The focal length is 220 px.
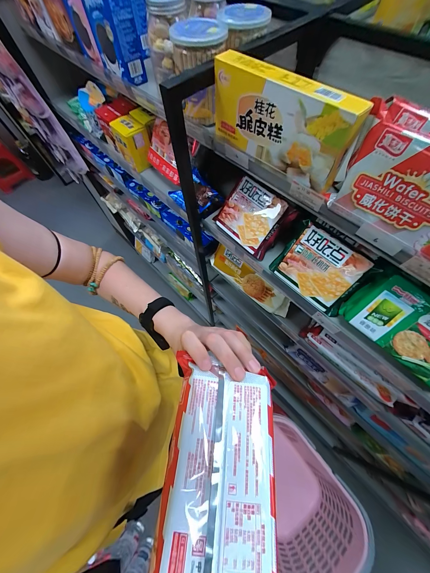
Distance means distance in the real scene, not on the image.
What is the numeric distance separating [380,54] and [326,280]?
14.99 inches

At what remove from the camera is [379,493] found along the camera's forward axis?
39.38 inches

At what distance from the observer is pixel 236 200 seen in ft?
1.543

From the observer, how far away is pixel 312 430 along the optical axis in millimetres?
1174

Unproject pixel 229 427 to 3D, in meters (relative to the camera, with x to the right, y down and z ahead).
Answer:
(0.015, 0.139, 0.215)

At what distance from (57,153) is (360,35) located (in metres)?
1.173

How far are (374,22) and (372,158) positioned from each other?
1.059ft

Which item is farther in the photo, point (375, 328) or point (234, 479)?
point (375, 328)

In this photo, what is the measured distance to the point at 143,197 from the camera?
2.531ft

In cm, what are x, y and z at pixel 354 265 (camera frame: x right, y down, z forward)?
(22.7, -3.5, 35.5)

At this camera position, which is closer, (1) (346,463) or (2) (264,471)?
(2) (264,471)

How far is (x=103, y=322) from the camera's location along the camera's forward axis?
0.405 meters

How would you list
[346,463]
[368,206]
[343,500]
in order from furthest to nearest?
[346,463], [343,500], [368,206]

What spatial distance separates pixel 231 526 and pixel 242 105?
472 mm

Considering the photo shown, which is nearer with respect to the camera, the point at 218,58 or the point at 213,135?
the point at 218,58

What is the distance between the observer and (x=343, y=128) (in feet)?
0.793

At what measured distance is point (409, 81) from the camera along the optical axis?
0.375m

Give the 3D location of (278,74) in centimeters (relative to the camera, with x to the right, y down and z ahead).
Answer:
(7.8, -25.9, 26.7)

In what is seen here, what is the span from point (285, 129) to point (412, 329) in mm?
349

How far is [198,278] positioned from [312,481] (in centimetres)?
89.3

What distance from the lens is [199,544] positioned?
0.170m

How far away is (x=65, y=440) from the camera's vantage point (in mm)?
215

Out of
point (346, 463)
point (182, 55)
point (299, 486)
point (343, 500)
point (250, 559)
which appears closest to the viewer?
point (250, 559)
